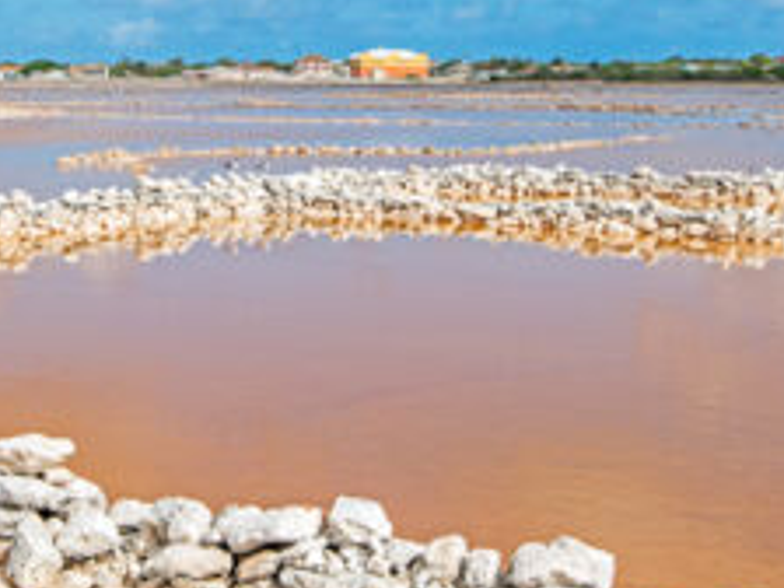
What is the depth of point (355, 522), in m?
6.51
